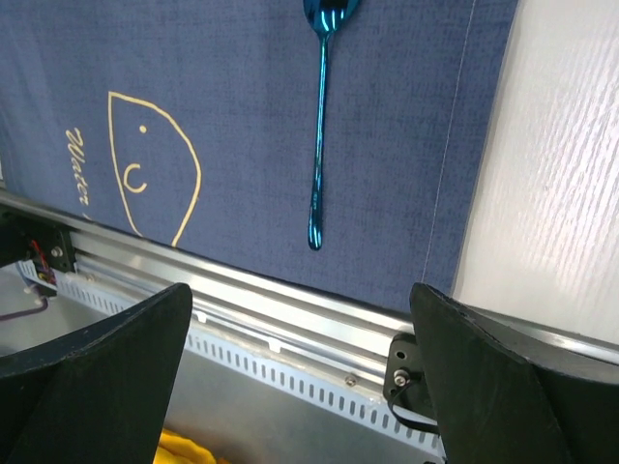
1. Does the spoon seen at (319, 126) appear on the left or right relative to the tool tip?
right
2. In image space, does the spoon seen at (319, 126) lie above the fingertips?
yes
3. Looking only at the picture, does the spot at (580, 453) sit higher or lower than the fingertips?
lower
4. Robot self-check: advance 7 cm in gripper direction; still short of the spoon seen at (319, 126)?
yes
